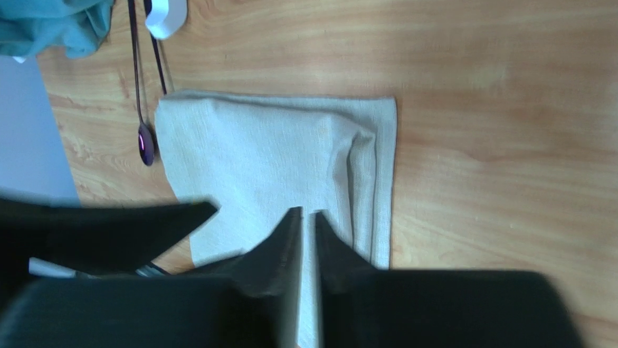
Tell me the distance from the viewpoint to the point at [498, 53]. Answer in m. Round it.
roughly 0.18 m
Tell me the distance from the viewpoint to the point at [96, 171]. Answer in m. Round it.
roughly 0.60 m
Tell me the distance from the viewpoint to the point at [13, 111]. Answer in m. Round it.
roughly 0.63 m
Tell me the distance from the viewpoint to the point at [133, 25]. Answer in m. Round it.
roughly 0.37 m
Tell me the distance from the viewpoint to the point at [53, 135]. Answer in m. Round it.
roughly 0.69 m
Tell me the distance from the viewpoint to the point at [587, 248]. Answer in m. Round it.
roughly 0.18 m
